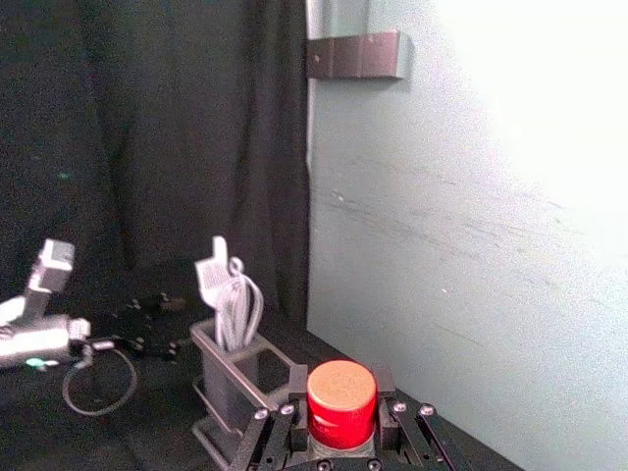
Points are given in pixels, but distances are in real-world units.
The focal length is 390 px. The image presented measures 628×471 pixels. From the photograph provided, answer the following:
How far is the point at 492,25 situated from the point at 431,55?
0.119 metres

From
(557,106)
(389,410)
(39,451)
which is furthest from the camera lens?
(557,106)

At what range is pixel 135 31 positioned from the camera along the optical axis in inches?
31.21

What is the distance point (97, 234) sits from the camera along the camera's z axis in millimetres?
858

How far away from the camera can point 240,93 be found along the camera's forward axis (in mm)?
949

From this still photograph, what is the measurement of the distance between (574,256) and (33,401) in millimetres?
863

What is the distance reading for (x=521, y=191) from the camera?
68.8 cm

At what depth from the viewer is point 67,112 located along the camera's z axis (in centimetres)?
74.8

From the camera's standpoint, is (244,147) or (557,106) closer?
(557,106)

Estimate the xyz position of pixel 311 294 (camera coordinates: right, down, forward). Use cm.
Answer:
(-0.5, 17.8, 118.0)

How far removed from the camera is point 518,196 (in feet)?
2.275

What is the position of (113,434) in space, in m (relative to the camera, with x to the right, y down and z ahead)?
(-0.258, 0.255, 0.494)

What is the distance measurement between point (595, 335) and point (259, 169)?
0.805m

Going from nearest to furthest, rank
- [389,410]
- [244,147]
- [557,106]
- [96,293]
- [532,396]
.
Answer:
[389,410], [557,106], [532,396], [96,293], [244,147]

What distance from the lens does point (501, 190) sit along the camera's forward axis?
71.2 centimetres

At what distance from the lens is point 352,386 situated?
140mm

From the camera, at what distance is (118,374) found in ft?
1.963

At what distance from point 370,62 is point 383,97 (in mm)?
80

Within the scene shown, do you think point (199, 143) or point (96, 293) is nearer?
point (96, 293)

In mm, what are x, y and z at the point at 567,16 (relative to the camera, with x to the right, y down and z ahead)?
(391, -339, 589)

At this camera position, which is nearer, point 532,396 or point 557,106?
point 557,106

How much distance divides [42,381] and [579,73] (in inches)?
37.09

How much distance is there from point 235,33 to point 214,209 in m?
0.429
